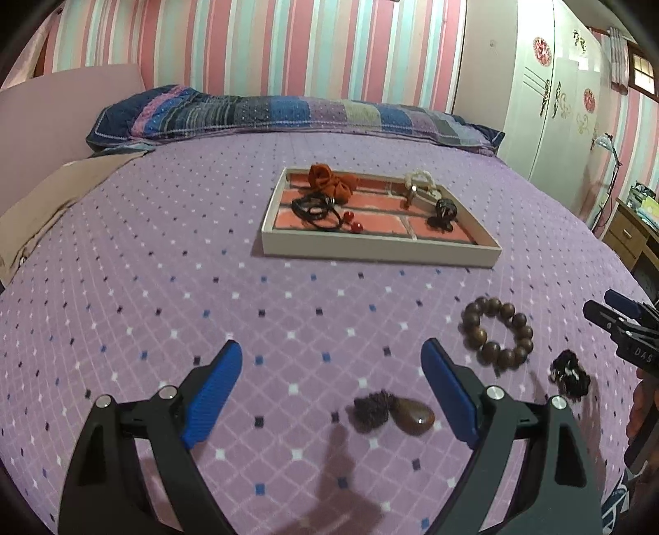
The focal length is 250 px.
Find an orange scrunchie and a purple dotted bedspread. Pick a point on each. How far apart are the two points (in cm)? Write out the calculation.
Orange scrunchie: at (323, 179), depth ≈ 41.0 cm
Purple dotted bedspread: at (154, 272), depth ≈ 25.0 cm
Difference in the image plane ≈ 25.2 cm
Depth difference = 41.0 − 25.0 = 16.0 cm
Straight-line distance = √(difference in the image plane² + depth difference²) = √(25.2² + 16.0²) = 29.9 cm
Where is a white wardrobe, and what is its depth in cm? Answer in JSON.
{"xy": [504, 86], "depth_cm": 93.3}
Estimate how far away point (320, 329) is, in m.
0.221
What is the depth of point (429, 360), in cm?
10.3
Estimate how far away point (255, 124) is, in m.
0.896
